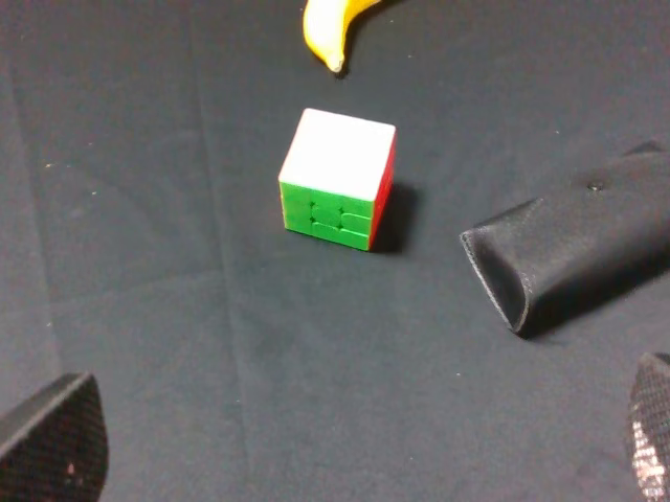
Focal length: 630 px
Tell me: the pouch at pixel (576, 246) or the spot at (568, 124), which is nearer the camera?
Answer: pouch at pixel (576, 246)
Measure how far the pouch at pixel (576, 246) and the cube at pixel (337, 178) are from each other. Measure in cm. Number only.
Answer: 13.9
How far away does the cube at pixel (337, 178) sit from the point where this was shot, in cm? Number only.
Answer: 35.7
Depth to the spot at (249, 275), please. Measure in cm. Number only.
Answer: 38.8
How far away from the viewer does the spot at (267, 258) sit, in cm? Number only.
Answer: 39.4
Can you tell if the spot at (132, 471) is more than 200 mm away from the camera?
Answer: yes
